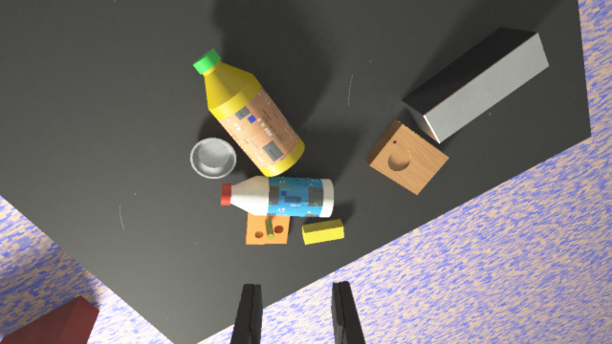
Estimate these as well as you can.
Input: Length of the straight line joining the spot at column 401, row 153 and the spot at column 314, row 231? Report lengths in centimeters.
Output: 18.0
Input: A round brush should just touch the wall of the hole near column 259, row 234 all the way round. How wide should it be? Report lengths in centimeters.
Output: 1.4
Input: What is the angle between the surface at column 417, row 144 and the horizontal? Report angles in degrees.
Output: 0
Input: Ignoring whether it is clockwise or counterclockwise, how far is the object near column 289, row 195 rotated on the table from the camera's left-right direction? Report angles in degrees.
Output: 9
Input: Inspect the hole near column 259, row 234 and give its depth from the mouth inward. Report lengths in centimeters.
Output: 0.5
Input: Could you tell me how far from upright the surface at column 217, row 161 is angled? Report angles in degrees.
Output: 90
